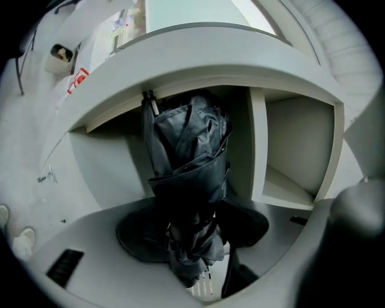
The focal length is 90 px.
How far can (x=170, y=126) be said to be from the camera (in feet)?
0.20

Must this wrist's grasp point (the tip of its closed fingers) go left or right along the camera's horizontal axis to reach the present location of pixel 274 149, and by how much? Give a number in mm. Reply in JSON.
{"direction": "right", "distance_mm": 351}

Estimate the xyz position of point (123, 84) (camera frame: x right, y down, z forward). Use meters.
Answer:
(-0.046, -0.045, 0.043)

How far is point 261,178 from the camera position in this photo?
0.12 meters

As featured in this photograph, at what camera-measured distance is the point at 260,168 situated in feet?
0.36

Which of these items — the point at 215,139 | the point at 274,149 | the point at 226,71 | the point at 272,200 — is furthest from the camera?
the point at 274,149

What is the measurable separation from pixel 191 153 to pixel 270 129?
44.8cm

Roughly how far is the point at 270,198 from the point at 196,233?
270 mm

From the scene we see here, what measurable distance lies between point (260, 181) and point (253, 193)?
0.074ft

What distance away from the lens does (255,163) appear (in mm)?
110

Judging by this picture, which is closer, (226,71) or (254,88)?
(226,71)

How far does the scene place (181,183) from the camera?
0.210 ft

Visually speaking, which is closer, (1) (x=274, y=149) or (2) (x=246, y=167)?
(2) (x=246, y=167)

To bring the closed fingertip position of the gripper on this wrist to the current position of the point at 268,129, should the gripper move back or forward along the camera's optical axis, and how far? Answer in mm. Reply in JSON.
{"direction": "forward", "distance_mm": 226}

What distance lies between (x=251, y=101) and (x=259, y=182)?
0.378 ft

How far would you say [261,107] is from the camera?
0.09 meters

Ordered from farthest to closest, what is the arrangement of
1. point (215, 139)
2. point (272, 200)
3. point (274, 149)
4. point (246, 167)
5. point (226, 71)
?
point (274, 149) > point (272, 200) > point (246, 167) > point (215, 139) > point (226, 71)

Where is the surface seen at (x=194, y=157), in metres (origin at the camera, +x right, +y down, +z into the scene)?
(0.001, 0.004, 0.065)

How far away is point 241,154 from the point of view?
0.15 m

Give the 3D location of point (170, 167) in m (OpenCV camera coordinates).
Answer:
(-0.017, 0.011, 0.066)

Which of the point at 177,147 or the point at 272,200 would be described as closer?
the point at 177,147

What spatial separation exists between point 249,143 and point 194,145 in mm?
95

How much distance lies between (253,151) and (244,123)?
0.144 feet

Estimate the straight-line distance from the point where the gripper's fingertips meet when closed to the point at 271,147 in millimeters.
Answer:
426

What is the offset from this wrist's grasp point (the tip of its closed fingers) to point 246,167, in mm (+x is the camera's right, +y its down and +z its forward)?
(83, -28, 30)

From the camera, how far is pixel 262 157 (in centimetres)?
10.7

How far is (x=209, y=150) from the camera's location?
0.225ft
